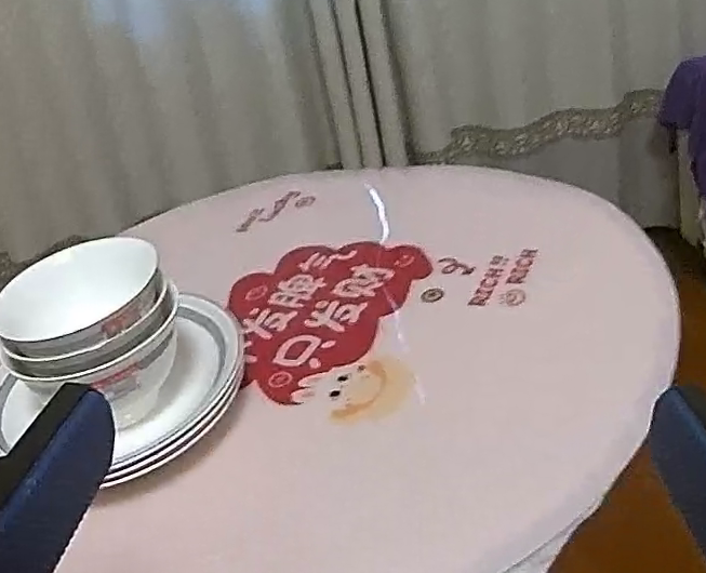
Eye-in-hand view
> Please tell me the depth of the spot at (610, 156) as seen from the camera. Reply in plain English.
It's 149.5 cm away.
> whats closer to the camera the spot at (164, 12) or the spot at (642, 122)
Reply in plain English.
Should be the spot at (164, 12).
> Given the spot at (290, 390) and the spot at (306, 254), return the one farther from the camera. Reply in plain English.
My answer is the spot at (306, 254).
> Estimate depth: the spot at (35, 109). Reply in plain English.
Looks like 118.3 cm.
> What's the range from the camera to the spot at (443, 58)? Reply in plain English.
131.1 cm from the camera.
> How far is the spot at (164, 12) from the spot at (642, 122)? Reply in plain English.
I'd say 111.1 cm.
